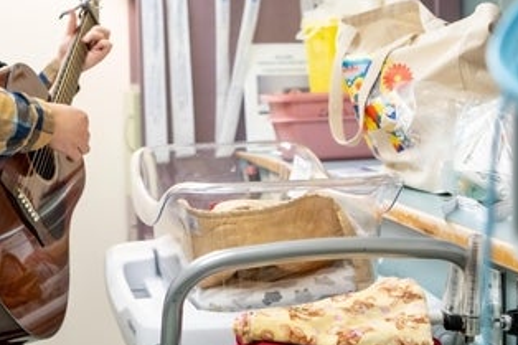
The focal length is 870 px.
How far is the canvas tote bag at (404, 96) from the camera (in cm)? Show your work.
Edge pixels: (415, 0), (415, 189)
Real size ≈ 30.8 cm
Size in the image = 189 − 0 = 189 px
Depth = focal length × real size / size in the image = 870 × 30.8 / 189 = 141.8 cm
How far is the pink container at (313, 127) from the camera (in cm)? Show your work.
Edge pixels: (264, 98), (372, 156)
Real size ≈ 28.0 cm
Size in the image = √((372 − 264)² + (156 − 98)²) = 123 px
Depth = focal length × real size / size in the image = 870 × 28.0 / 123 = 198.0 cm
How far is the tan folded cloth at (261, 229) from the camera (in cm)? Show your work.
Edge pixels: (185, 246), (354, 229)
Real size ≈ 24.8 cm
Size in the image = √((354 − 185)² + (246 − 229)²) = 170 px
Depth = focal length × real size / size in the image = 870 × 24.8 / 170 = 126.9 cm
